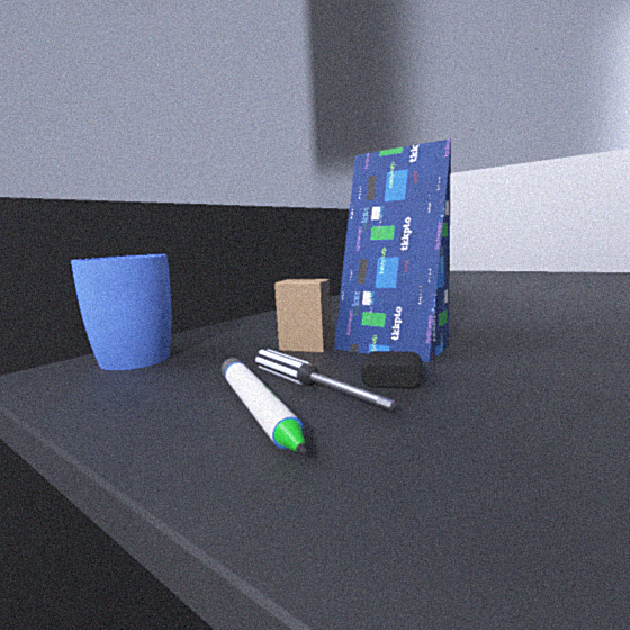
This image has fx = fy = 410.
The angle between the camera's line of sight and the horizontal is 11°.
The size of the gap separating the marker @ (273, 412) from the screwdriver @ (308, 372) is 16mm.
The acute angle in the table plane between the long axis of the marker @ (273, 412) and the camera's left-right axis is 66°.
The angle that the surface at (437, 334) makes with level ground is 89°.
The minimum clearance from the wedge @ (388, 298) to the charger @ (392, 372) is 24mm.
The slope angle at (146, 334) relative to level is 82°.
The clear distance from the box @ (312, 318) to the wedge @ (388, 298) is 6mm.
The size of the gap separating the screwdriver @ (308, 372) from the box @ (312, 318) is 44mm.
